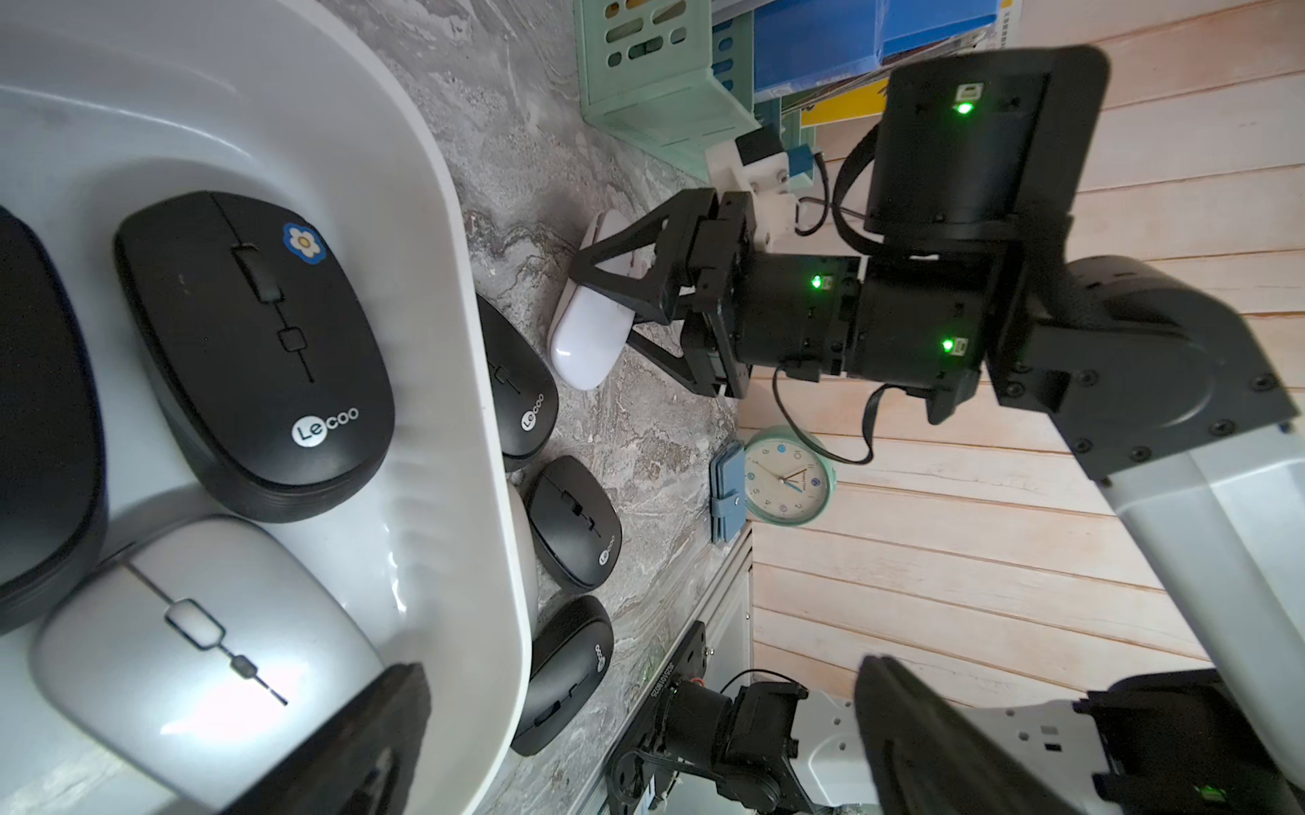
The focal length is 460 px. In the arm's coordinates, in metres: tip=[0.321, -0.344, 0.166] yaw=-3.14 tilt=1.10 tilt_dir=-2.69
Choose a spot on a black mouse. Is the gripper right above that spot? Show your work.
Black mouse: pixel (269, 377)
Going straight down, the gripper lands at: (292, 550)
Gap right in the image: about -0.015 m
Gap up in the image: about 0.058 m
Image right, in the arm's axes = (cos(yaw), sin(yaw)) = (cos(-3.14), sin(-3.14)) = (-1.000, -0.002)
Image up, in the arm's axes = (-sin(yaw), cos(yaw)) = (0.002, -1.000)
Move = gap right * image right + gap up * image up = -0.015 * (-1.000, -0.002) + 0.058 * (0.002, -1.000) = (0.015, -0.058) m
New position = tip + move = (0.321, -0.344) + (0.015, -0.058) = (0.336, -0.402) m
Distance to move = sqrt(0.015^2 + (-0.058)^2) = 0.060 m
Lined up (within 0.02 m)? 0.060 >= 0.02, so no
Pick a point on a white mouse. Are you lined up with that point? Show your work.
White mouse: pixel (201, 655)
Going straight down, the gripper lands at: (292, 550)
Gap right in the image: about -0.032 m
Gap up in the image: about -0.016 m
Image right, in the arm's axes = (cos(yaw), sin(yaw)) = (cos(-3.14), sin(-3.14)) = (-1.000, -0.002)
Image up, in the arm's axes = (-sin(yaw), cos(yaw)) = (0.002, -1.000)
Move = gap right * image right + gap up * image up = -0.032 * (-1.000, -0.002) + (-0.016) * (0.002, -1.000) = (0.032, 0.016) m
New position = tip + move = (0.321, -0.344) + (0.032, 0.016) = (0.353, -0.328) m
Distance to move = sqrt(0.032^2 + 0.016^2) = 0.036 m
Lined up (within 0.02 m)? 0.036 >= 0.02, so no
